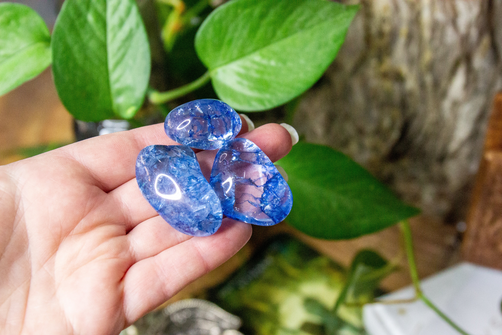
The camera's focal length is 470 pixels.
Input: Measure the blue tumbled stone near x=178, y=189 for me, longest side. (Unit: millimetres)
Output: 41 mm
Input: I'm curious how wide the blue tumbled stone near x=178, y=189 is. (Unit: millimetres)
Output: 23 mm
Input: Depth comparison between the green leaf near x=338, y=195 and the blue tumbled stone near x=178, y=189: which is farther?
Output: The green leaf
